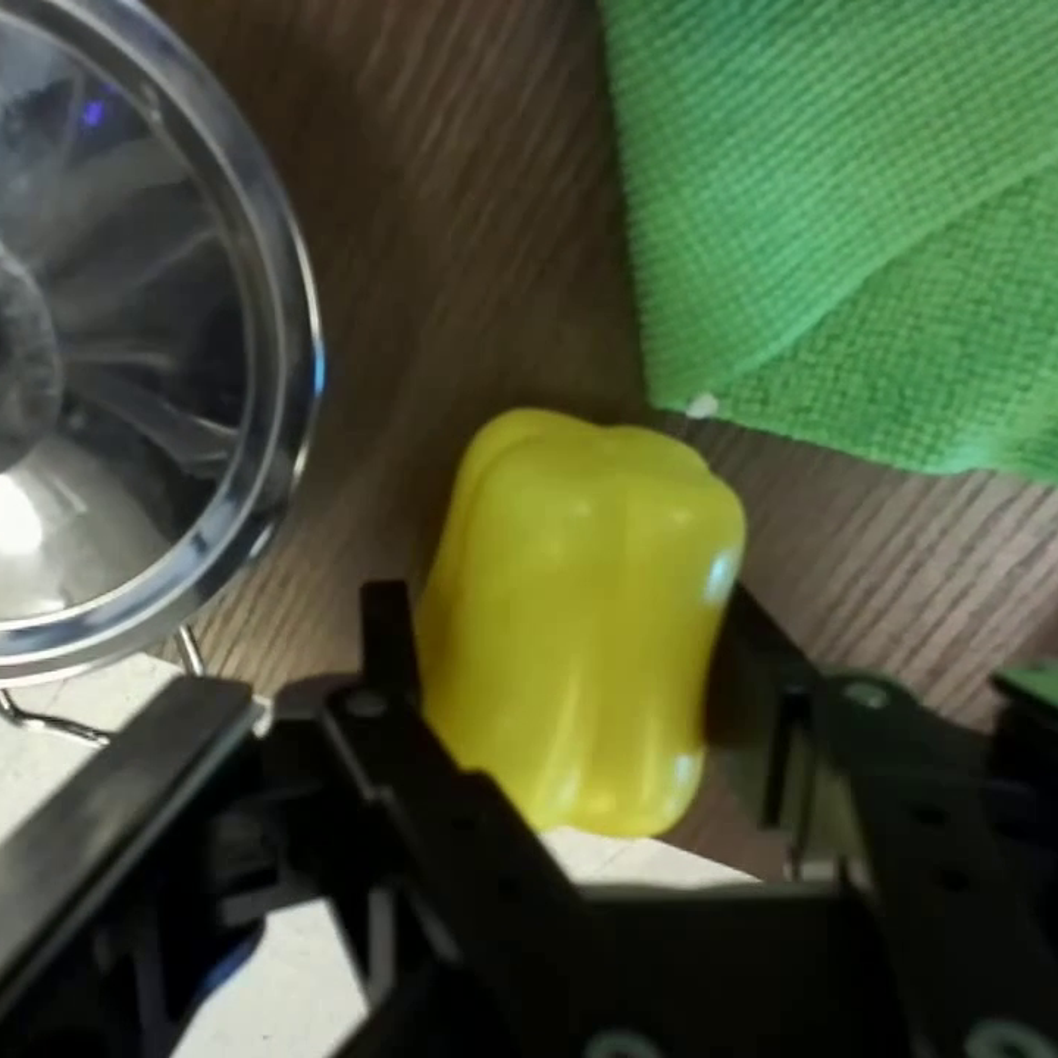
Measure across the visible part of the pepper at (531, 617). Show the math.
Real size ≈ 4.2 cm
Edge pixels: (418, 597), (713, 651)
Size in the image = sqrt((713 - 418)^2 + (651 - 597)^2) = 300 px
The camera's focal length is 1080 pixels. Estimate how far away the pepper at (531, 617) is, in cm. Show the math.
Distance from the camera = focal length * real size / size in the image = 1080 * 4.2 / 300 = 15.1 cm
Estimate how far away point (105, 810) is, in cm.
10.4
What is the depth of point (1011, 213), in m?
0.14
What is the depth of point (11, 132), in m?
0.12
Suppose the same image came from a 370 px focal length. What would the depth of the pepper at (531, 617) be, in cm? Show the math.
Distance from the camera = focal length * real size / size in the image = 370 * 4.2 / 300 = 5.2 cm
